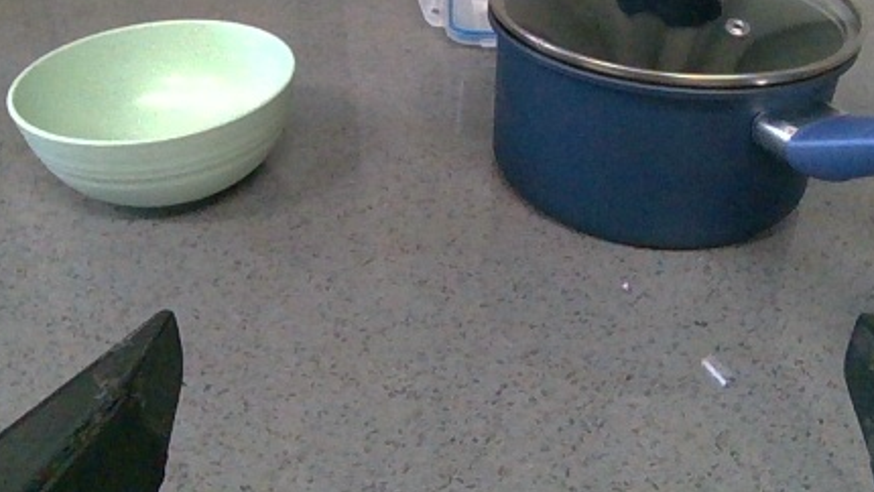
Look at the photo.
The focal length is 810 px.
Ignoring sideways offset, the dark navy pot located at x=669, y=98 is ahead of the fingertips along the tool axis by 0.213 metres.
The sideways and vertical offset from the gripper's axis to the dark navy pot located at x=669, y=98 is 0.086 metres to the right and 0.073 metres down.
